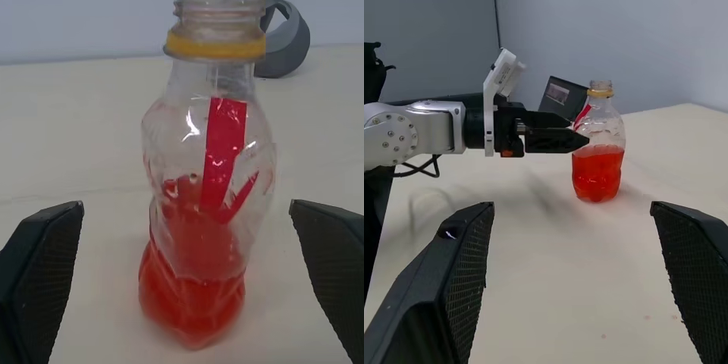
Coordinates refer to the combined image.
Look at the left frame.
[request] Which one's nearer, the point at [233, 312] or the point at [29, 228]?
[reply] The point at [29, 228]
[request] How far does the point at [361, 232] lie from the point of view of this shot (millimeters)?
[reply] 74mm
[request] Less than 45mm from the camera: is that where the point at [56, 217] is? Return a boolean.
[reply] False
